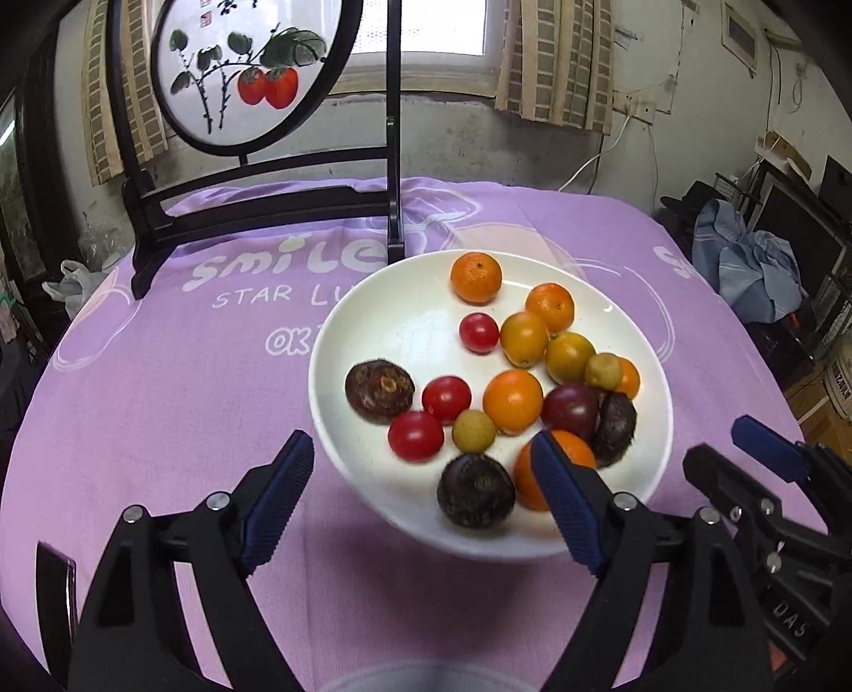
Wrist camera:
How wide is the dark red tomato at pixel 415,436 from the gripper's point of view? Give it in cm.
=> 3 cm
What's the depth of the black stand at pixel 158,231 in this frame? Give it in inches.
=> 12 in
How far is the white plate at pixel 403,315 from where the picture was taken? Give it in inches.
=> 10 in
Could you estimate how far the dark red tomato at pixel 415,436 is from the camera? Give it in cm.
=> 17 cm
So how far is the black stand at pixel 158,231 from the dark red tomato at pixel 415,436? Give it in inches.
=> 17 in
